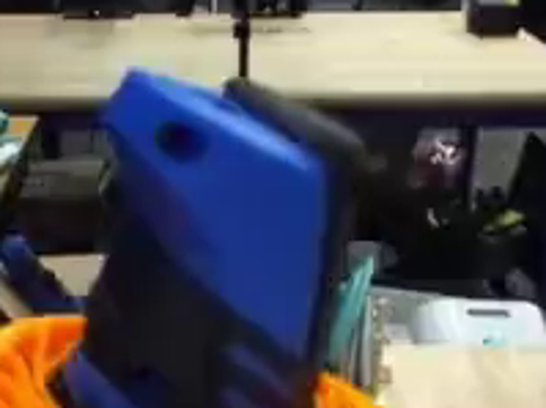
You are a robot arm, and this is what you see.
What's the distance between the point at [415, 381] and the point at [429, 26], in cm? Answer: 219.1 cm
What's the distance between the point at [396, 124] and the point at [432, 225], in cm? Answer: 50.8 cm
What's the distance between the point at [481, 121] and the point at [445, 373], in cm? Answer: 147.9 cm
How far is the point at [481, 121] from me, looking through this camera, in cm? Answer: 229.7 cm
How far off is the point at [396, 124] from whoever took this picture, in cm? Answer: 229.6 cm
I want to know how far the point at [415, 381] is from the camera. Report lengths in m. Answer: 0.870 m
